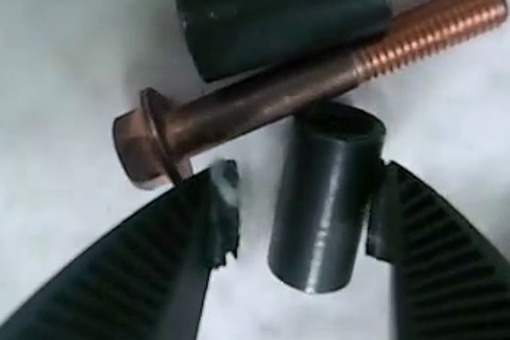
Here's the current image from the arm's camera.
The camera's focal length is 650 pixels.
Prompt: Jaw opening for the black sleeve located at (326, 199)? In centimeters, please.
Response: 1.7 centimeters

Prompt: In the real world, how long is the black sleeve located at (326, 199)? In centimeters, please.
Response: 3.6 centimeters

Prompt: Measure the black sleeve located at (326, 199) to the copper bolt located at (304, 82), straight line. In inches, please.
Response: 0.9 inches

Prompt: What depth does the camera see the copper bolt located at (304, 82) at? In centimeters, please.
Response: 11.5 centimeters

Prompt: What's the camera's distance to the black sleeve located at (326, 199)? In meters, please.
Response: 0.118 meters

